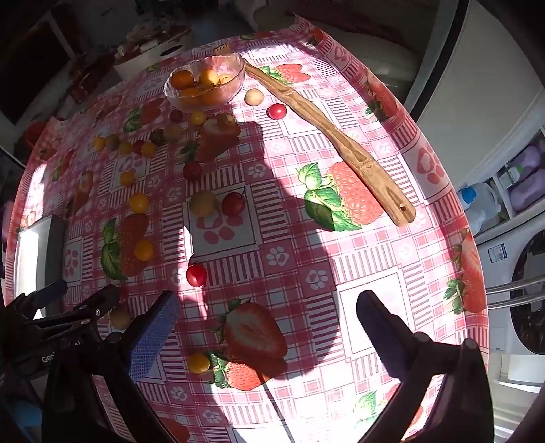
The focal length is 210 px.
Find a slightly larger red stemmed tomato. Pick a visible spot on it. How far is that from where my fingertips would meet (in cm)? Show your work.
Where the fingertips would meet: at (268, 290), depth ≈ 12.9 cm
Slightly larger red stemmed tomato: at (196, 274), depth ≈ 17.4 cm
Ahead = object depth − fingertip depth = 17.4 − 12.9 = 4.5 cm
Right of the fingertips ≈ -6.3 cm
Down from the fingertips ≈ 0.0 cm
Straight-line distance = √(ahead² + right² + down²) = √(4.5² + (-6.3)² + 0.0²) = 7.7 cm
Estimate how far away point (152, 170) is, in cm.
23.2
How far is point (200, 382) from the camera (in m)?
0.155
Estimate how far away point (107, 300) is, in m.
0.125
